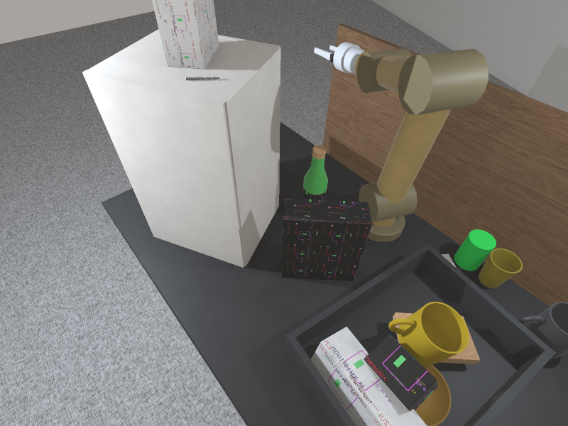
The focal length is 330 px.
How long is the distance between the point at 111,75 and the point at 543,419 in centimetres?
96.7

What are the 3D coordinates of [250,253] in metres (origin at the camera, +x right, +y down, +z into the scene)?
(-0.082, 0.101, 0.829)

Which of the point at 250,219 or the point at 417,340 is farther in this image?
the point at 250,219

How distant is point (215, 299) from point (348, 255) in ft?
1.035

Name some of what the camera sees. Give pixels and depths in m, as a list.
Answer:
- cup (495, 274): 0.748 m
- bottle (316, 176): 0.797 m
- mug (550, 328): 0.641 m

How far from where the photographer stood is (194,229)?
2.540 feet

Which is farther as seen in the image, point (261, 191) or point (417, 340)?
point (261, 191)

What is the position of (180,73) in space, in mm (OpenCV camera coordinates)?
(-172, -232, 556)

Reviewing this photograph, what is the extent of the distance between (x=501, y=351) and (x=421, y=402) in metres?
0.253

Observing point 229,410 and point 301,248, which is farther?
point 229,410

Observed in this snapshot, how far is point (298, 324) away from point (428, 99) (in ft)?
1.653

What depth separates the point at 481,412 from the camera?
1.876 feet

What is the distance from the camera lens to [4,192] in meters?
2.010

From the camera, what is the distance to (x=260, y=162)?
706mm

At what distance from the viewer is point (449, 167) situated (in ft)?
3.602

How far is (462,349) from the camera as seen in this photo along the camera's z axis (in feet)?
1.847

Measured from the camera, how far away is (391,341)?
60.0cm

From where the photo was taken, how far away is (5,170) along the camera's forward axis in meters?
2.147
